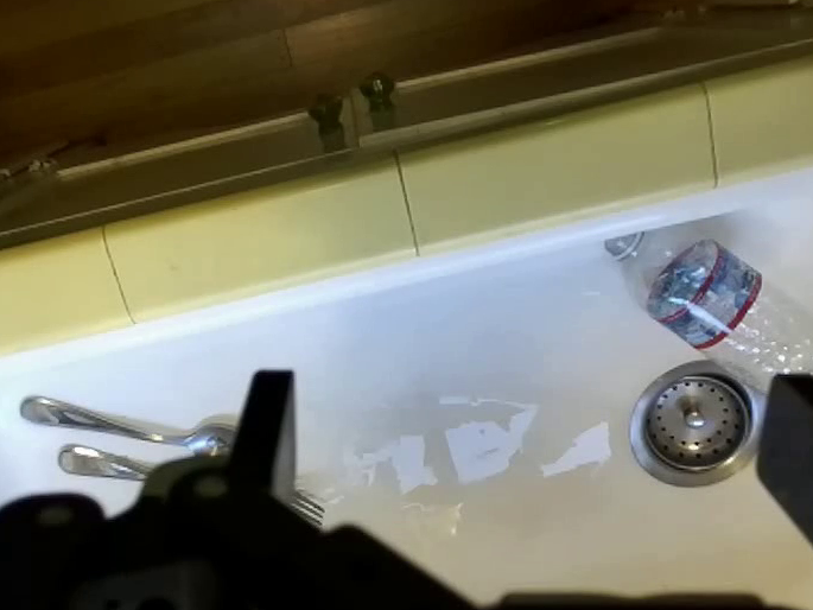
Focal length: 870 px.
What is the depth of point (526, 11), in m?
1.01
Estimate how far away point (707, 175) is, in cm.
44.9
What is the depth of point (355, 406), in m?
0.68
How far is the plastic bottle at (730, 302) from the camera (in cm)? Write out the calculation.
Physical span ≈ 6.7 cm
Opposite edges: (698, 348), (754, 269)
Span in the image = √((754 - 698)² + (348 - 269)²) = 97 px
Distance from the camera = focal length · physical span / span in the image = 870 · 6.7 / 97 = 60.1 cm
